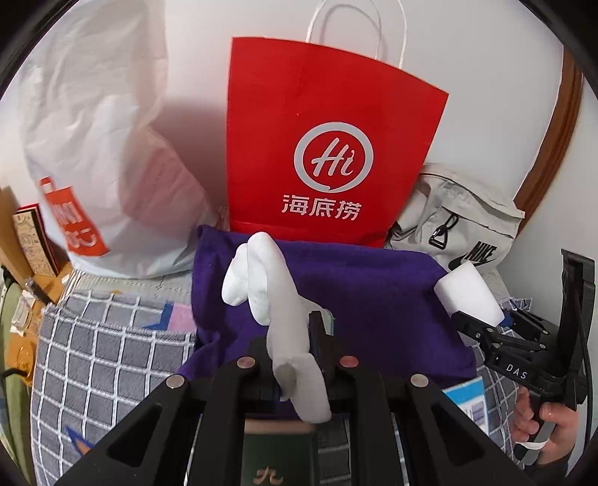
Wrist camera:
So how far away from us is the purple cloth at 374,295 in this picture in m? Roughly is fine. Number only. 0.31
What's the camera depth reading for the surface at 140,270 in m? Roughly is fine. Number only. 0.23
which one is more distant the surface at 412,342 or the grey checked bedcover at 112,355 surface at 412,342
